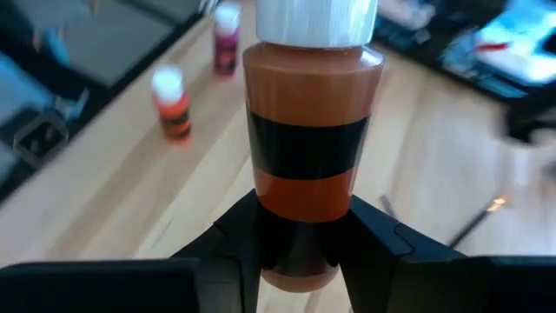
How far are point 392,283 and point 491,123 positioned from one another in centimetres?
52.6

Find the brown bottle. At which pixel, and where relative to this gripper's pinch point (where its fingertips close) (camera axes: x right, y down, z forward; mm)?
(310,149), offset (-2, -20, -40)

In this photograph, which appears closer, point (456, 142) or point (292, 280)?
point (292, 280)

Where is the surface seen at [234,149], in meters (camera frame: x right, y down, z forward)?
(-0.052, -0.006, 0.358)

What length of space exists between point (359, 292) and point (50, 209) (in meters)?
0.331

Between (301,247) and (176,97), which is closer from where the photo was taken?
(301,247)

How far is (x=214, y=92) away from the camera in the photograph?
0.396 metres

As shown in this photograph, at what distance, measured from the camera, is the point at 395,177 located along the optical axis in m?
0.379

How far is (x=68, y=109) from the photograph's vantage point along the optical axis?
0.327 metres

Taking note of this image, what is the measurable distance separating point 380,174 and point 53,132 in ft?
1.277

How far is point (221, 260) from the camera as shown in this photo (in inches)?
2.22

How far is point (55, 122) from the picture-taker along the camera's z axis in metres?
0.294

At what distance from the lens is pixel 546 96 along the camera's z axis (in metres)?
0.142

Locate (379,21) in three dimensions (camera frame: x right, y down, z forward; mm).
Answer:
(188, -242, 512)

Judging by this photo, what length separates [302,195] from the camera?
76 mm

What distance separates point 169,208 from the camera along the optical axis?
1.017ft

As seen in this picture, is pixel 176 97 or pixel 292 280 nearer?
pixel 292 280

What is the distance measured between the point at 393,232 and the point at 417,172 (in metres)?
0.361
